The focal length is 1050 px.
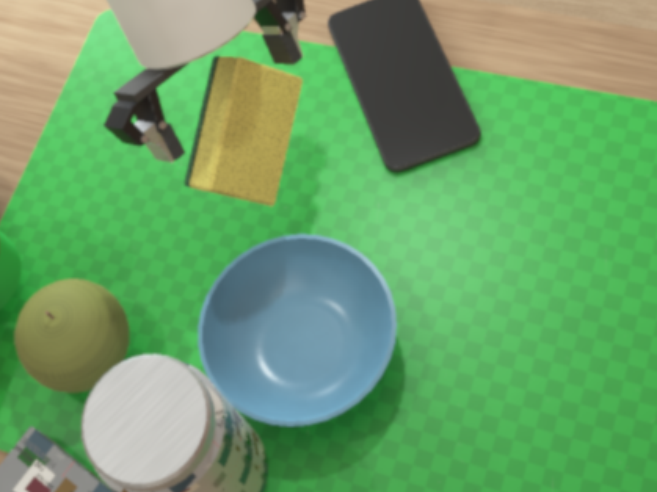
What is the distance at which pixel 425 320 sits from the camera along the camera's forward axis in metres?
0.737

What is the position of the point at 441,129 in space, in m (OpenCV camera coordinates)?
(0.084, -0.087, 0.786)

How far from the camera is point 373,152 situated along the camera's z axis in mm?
797

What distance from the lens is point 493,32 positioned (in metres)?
0.826

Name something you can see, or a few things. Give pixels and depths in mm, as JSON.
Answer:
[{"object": "bowl", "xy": [297, 329], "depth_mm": 744}, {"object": "sponge", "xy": [243, 130], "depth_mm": 674}]

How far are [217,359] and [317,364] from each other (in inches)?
2.74

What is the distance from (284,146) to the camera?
0.700 metres

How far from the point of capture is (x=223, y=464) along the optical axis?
606mm

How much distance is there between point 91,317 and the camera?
0.703 metres

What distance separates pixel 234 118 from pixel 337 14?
0.707 ft

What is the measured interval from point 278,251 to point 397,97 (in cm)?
15.8

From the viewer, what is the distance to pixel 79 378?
70.6cm

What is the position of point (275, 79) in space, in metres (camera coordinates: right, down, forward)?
(-0.035, -0.109, 0.684)

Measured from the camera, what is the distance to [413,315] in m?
0.740
